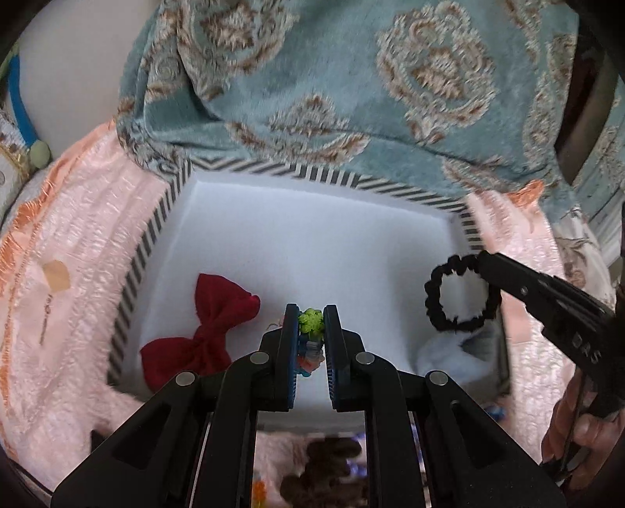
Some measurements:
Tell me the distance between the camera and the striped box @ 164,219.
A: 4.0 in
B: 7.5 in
B: 7.5 in
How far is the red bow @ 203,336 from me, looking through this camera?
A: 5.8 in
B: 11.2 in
A: 5.8 in
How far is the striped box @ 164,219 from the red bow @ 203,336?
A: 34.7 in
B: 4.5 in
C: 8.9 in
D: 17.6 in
B: 4.5 in
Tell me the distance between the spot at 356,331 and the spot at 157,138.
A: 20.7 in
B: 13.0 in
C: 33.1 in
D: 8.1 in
B: 13.0 in
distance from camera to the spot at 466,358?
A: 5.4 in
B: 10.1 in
A: 5.4 in
